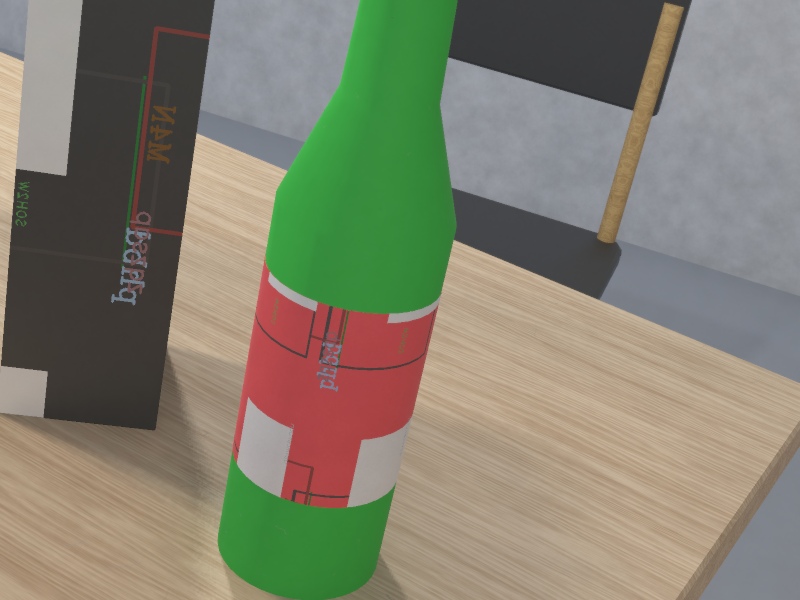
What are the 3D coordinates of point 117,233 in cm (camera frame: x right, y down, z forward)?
(-10.7, -2.5, 49.3)

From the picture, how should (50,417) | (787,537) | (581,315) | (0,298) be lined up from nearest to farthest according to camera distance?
(50,417) → (0,298) → (581,315) → (787,537)

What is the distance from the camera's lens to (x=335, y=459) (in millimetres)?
432

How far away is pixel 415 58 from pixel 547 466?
0.240 metres

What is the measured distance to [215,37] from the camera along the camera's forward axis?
343.2cm

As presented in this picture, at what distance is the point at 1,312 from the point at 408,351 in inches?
9.94

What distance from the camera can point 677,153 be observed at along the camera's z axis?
3.147 m

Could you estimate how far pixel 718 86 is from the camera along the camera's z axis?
3.059 metres

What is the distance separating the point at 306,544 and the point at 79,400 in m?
0.131

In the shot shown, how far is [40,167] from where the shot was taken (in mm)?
478

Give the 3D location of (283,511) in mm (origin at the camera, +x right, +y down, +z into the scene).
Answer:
(-40, 72, 443)

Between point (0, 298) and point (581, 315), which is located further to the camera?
point (581, 315)

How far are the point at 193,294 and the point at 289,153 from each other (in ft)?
8.985

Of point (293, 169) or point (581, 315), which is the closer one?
point (293, 169)

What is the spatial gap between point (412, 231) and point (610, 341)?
12.50 inches

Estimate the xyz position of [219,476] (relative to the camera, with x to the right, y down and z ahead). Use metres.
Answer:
(-0.071, 0.070, 0.515)

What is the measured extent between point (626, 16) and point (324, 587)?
4.937 feet

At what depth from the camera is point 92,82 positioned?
18.34 inches

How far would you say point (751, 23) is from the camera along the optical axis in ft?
9.793

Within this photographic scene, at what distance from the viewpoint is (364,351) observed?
415 millimetres

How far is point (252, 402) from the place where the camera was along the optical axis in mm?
439

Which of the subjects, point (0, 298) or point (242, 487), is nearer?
point (242, 487)

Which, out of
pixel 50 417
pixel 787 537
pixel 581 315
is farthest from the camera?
pixel 787 537
